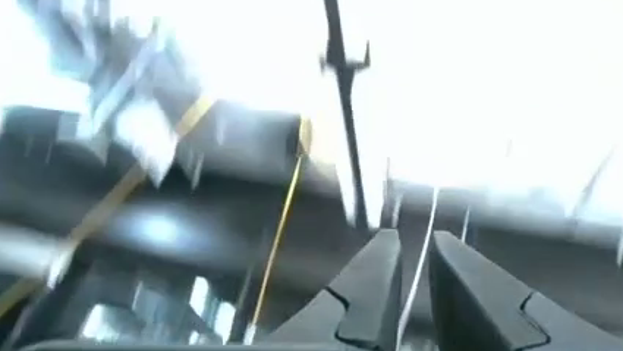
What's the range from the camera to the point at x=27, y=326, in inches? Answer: Around 156.8 in.
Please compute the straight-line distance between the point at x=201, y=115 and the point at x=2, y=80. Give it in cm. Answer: ~129.3 cm
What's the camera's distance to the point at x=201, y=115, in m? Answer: It's 3.560 m away.
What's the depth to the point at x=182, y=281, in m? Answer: Maybe 3.914 m.
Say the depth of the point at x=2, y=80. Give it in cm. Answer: About 340.6 cm.
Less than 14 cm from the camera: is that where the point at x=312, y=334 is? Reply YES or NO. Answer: YES
